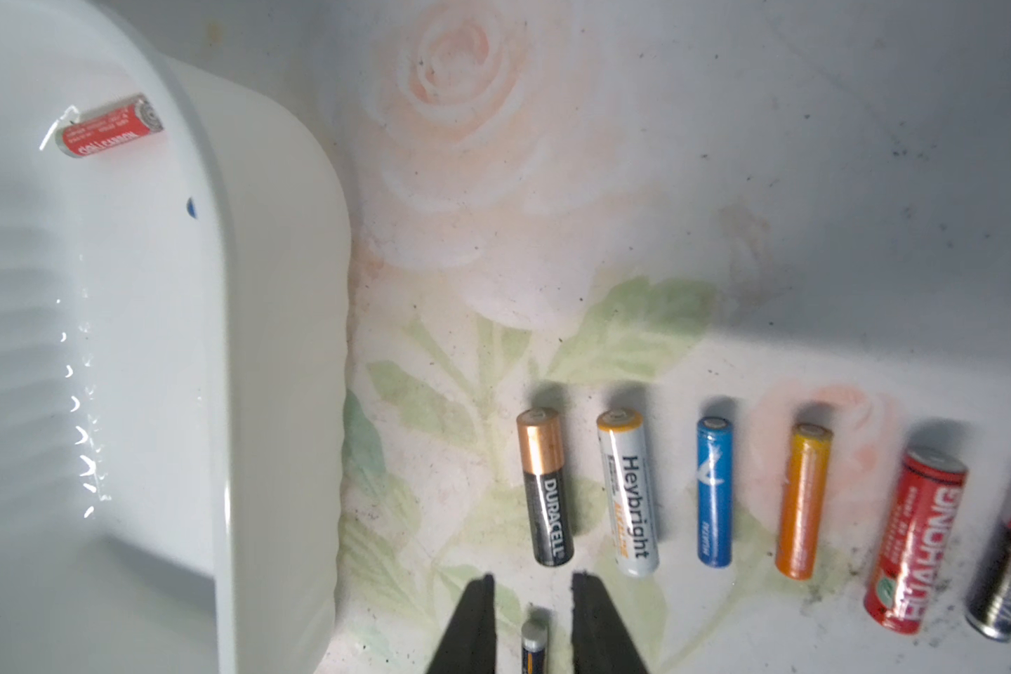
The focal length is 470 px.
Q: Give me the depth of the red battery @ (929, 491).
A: 4.9 inches
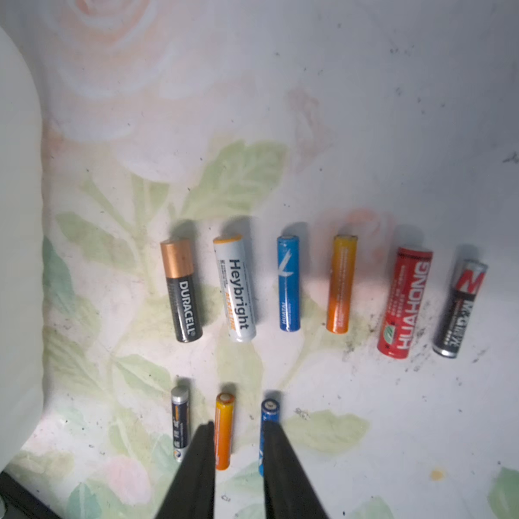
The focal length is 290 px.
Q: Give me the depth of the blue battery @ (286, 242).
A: 5.2 inches
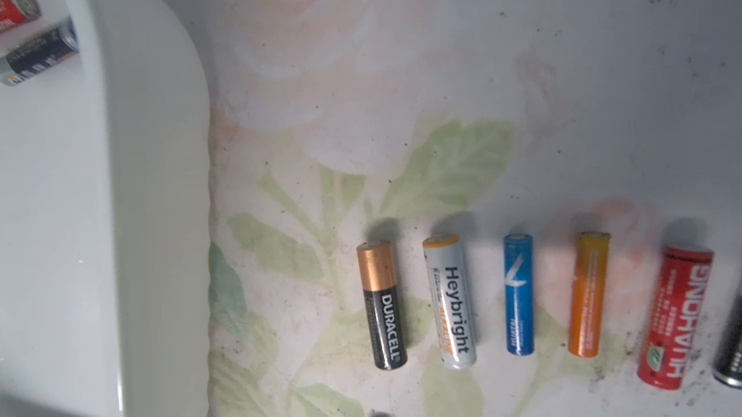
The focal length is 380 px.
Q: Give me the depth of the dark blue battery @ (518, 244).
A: 5.4 inches
